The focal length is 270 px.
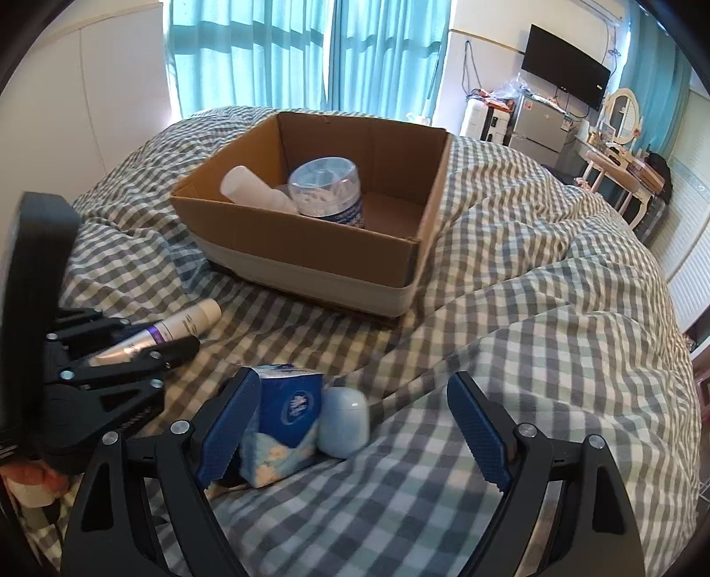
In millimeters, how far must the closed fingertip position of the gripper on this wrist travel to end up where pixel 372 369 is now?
56

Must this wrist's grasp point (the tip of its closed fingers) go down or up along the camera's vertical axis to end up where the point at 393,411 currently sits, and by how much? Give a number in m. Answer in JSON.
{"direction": "down", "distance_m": 0.040}

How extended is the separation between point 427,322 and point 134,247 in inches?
11.47

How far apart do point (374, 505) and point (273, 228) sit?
0.569 ft

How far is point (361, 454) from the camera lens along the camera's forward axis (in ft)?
0.464

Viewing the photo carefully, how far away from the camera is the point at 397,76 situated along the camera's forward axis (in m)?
1.674

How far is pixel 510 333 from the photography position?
0.549 feet

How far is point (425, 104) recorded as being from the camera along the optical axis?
1812 mm

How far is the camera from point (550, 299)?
19.3cm

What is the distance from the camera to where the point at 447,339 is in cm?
19.6

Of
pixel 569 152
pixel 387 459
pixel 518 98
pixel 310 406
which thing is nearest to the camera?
pixel 387 459

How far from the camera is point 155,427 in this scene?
13.5 cm

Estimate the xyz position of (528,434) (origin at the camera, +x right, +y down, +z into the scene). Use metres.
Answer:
(0.053, 0.042, 0.063)

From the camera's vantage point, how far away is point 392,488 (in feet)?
0.348

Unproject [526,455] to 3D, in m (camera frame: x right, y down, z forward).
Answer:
(0.048, 0.044, 0.055)

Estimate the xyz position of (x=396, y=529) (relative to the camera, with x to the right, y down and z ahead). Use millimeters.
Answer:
(17, 99, 84)

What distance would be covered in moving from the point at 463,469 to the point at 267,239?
18.7 centimetres

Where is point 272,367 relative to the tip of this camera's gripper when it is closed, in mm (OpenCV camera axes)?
(-50, 5, 25)

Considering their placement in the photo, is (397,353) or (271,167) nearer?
(397,353)

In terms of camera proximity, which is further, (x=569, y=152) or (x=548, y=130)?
(x=569, y=152)

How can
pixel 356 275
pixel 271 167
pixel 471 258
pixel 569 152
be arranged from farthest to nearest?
pixel 569 152
pixel 271 167
pixel 471 258
pixel 356 275

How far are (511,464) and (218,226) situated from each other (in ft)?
0.751

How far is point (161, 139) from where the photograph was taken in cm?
38.2

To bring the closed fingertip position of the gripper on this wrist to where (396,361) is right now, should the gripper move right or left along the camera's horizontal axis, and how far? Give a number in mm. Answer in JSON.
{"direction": "right", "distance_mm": 27}

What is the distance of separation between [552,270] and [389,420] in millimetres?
230

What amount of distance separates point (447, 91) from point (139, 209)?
88.89 inches
